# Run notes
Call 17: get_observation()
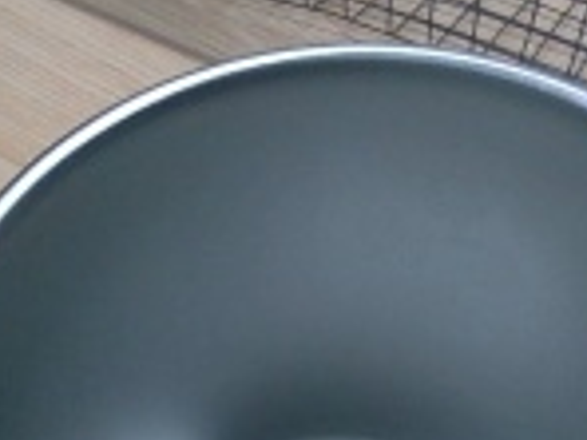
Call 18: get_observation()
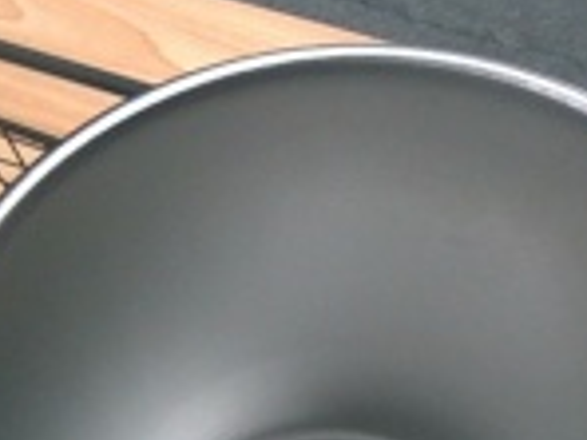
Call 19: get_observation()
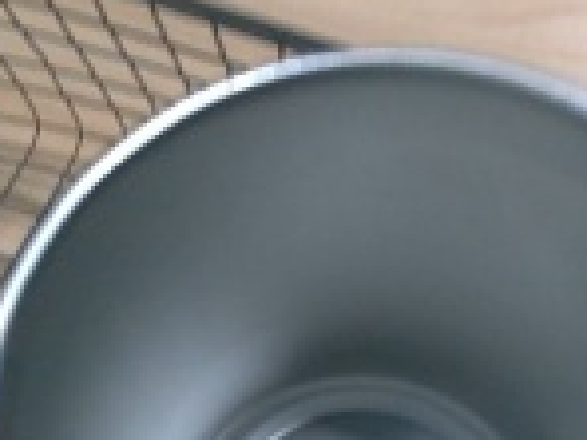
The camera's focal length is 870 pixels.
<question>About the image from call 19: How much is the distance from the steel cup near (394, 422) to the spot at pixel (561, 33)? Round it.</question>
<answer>16 cm</answer>
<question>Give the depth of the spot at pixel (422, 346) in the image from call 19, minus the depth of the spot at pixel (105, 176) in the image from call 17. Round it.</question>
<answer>3 cm</answer>
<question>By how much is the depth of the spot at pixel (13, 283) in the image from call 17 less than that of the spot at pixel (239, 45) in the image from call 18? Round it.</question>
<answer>26 cm</answer>
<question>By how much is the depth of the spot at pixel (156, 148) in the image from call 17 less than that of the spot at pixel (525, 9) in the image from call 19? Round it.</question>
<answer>17 cm</answer>
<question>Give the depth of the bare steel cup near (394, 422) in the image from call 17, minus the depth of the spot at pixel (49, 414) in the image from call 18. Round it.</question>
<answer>3 cm</answer>
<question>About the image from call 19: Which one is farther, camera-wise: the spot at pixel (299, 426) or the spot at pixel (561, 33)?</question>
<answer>the spot at pixel (561, 33)</answer>
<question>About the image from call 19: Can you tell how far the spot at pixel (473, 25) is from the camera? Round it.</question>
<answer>25 cm</answer>
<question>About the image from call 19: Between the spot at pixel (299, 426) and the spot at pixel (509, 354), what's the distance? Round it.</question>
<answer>3 cm</answer>
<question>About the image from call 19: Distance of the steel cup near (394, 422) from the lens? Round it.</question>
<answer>12 cm</answer>
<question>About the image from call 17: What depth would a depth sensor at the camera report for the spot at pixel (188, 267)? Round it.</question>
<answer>10 cm</answer>
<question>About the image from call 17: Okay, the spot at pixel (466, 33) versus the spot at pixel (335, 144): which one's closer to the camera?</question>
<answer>the spot at pixel (335, 144)</answer>
